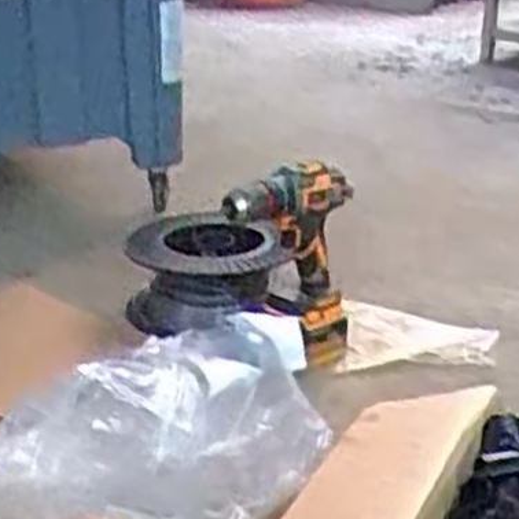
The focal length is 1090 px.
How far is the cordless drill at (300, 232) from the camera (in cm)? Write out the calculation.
Edges: (249, 183), (340, 357)
Real size: about 23.7 cm
Apparent size = sqrt((340 - 249)^2 + (357 - 183)^2) = 196 px
Depth = focal length * real size / apparent size = 1090 * 23.7 / 196 = 131.8 cm
